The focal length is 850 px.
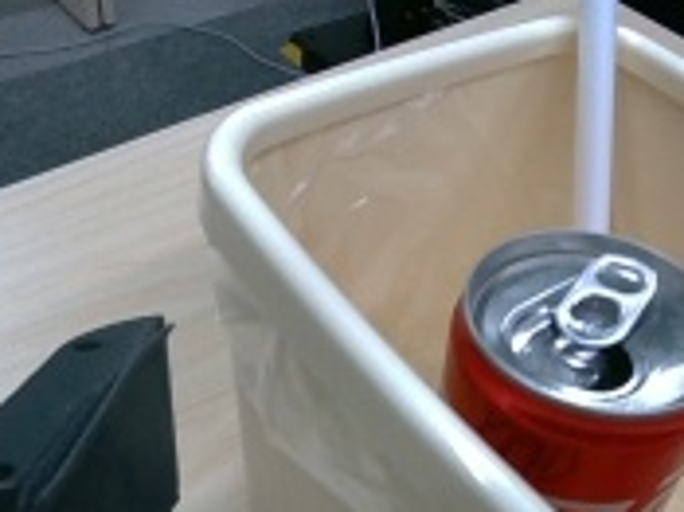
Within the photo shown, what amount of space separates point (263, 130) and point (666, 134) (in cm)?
13.3

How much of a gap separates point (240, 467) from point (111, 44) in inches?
59.23

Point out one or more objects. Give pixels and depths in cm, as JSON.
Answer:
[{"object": "red can", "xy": [584, 373], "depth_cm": 15.8}, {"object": "white straw", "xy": [592, 60], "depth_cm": 25.8}, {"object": "cream bin", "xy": [349, 431], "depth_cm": 17.6}]

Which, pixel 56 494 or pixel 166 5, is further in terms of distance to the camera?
pixel 166 5

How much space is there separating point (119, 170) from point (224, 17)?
1.426 metres

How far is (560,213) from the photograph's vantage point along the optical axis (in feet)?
0.989

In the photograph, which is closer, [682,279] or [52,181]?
[682,279]

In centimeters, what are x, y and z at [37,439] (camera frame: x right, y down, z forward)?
(-2.6, 1.6, 7.3)

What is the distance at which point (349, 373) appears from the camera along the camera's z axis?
164 mm

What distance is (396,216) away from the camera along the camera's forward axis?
0.891 ft

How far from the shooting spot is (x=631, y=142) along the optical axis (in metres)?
0.278

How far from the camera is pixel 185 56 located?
167.3cm

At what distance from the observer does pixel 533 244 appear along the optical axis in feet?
0.607

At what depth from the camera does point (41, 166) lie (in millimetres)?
1415

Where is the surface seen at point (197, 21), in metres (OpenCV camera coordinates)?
(-0.288, -0.470, 1.767)

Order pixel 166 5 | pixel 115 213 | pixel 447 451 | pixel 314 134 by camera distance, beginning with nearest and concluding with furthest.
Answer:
pixel 447 451 → pixel 314 134 → pixel 115 213 → pixel 166 5

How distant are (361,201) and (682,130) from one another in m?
0.102

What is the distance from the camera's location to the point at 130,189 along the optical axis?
1.381 ft
